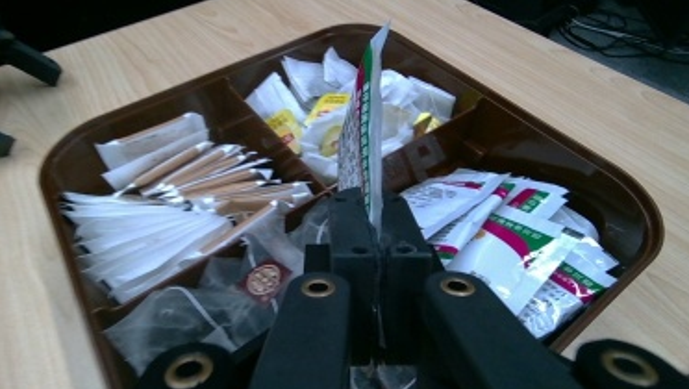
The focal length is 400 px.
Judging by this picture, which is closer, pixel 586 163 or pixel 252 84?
pixel 586 163

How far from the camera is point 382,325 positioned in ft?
0.266

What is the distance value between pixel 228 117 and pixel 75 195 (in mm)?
115

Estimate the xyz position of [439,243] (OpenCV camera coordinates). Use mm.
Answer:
(48, 25, 204)

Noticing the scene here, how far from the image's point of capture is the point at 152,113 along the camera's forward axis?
25.9 centimetres

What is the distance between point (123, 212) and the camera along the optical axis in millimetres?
210

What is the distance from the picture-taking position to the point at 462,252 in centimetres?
21.2

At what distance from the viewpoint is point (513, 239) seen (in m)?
0.207

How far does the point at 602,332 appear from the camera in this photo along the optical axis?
22.6cm

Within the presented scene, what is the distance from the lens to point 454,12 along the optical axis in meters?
0.454

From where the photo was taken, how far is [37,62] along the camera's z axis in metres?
0.347

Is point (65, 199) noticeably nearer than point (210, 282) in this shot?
No

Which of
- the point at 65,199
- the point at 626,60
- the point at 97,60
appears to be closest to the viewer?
the point at 65,199

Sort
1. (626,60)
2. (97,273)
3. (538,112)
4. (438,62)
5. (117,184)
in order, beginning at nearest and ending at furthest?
(97,273)
(117,184)
(438,62)
(538,112)
(626,60)

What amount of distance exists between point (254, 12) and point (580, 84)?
34.6 cm

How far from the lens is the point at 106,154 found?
24.7cm

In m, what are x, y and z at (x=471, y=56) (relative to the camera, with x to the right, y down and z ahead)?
(0.124, -0.136, 0.398)

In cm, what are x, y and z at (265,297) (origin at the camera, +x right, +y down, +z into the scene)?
(-3.4, 4.4, 17.3)

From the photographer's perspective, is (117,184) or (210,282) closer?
(210,282)

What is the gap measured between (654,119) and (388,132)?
24.2 cm

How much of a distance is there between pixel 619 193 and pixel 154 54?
409 mm

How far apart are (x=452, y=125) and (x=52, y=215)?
0.234 meters

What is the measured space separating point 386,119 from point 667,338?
7.85 inches
